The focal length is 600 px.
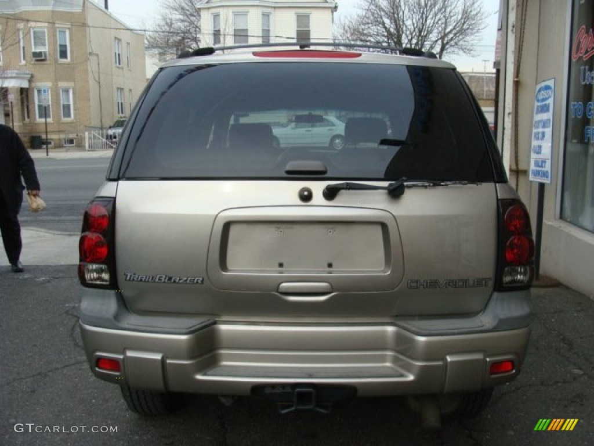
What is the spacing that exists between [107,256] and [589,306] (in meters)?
4.28

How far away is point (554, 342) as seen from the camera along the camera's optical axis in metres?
4.45

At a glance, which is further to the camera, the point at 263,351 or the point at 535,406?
the point at 535,406

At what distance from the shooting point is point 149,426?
325cm

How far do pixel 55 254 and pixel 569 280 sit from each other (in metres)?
5.87

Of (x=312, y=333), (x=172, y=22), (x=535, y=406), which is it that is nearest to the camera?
(x=312, y=333)

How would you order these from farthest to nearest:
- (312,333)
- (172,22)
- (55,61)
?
(172,22), (55,61), (312,333)

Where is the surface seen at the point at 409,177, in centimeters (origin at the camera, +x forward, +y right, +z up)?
(255, 48, 19)

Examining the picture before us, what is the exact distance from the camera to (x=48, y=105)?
36.0m

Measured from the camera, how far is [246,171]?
2557 millimetres

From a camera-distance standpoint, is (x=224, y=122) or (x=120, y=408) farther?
(x=120, y=408)

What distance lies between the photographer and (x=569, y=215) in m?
6.11

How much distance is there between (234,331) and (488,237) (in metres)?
1.14

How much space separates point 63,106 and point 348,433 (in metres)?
37.0

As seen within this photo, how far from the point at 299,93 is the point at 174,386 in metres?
1.41

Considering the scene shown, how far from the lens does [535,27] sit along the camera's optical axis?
6629 mm

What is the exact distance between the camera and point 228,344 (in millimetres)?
2531

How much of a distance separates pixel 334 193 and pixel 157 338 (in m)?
0.94

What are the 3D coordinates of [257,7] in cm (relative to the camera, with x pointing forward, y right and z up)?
(3734, -246, 1329)

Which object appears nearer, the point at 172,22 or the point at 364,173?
the point at 364,173

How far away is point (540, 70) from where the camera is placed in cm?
659

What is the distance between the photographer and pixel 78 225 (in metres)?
9.70

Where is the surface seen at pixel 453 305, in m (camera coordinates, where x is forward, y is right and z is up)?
(2.56, 0.66, -0.35)
